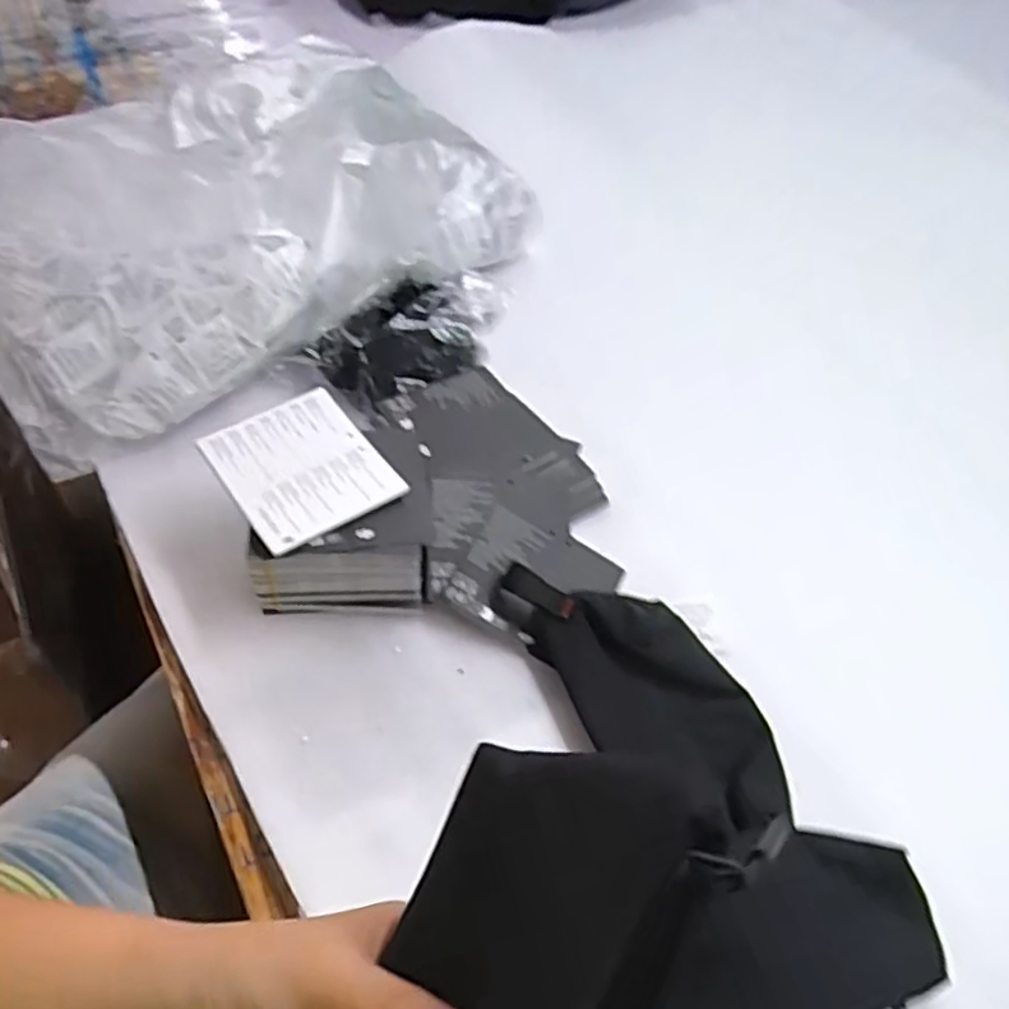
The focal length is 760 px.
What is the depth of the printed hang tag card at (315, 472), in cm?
46.4
